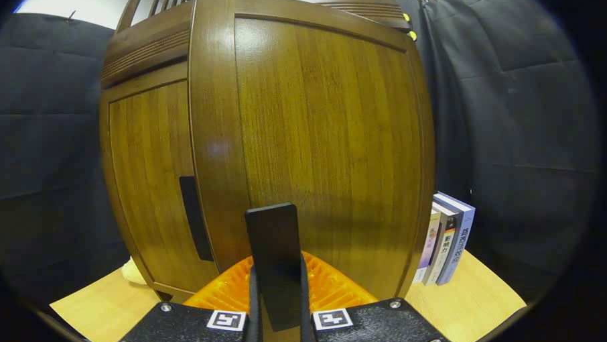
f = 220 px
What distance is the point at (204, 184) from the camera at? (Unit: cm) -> From the lens, the point at (204, 184) is about 13.5 cm away.
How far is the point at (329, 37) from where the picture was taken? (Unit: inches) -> The camera sees the point at (329, 37) at a depth of 6.6 in.
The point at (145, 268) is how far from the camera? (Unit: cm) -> The point at (145, 268) lies at roughly 31.1 cm from the camera.
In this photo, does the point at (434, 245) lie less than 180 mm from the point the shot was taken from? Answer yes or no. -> No
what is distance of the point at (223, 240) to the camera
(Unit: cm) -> The distance between the lens and the point at (223, 240) is 14.3 cm.
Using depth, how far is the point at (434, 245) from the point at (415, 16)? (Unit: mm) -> The point at (434, 245) and the point at (415, 16) sit about 1193 mm from each other.
